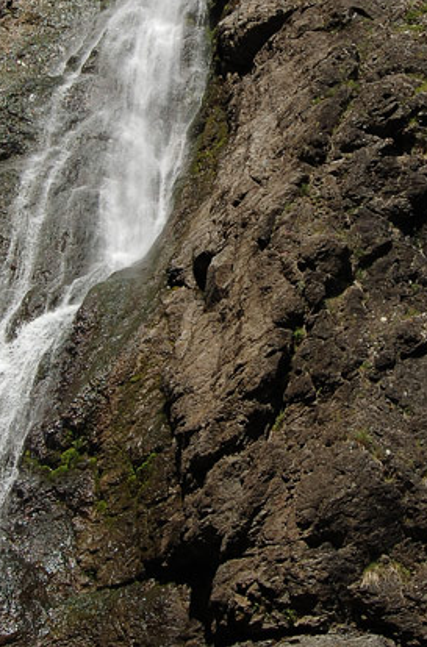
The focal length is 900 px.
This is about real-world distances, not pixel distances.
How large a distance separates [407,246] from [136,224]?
6716mm

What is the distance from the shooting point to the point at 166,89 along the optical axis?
59.5ft

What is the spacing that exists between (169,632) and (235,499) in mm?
1653

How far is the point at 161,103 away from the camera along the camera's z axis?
58.9 feet

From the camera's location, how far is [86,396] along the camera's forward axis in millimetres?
12781

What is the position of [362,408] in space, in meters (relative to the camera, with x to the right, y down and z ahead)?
(1.53, 0.84, 9.50)

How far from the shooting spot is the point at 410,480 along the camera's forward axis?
9026mm

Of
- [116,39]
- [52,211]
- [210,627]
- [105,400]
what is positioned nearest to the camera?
[210,627]

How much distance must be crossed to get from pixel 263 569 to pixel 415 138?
17.4 ft

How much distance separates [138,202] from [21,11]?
699 centimetres

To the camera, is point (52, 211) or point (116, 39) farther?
point (116, 39)

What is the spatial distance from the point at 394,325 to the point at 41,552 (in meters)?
5.15

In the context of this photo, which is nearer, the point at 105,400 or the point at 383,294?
the point at 383,294

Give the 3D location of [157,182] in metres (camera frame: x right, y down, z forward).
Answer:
(-1.06, -2.66, 16.66)

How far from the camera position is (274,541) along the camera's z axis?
9.51m

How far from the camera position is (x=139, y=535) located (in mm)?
11351

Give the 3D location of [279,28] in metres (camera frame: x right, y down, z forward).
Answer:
(1.05, -4.69, 13.76)

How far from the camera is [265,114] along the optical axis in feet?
42.5

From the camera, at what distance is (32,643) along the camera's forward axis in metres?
10.9

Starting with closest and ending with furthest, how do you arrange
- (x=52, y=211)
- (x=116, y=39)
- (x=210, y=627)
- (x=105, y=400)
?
(x=210, y=627) < (x=105, y=400) < (x=52, y=211) < (x=116, y=39)

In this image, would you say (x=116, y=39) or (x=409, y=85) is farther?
(x=116, y=39)

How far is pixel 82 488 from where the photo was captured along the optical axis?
12.1m

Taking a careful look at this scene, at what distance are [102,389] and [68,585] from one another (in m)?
2.57
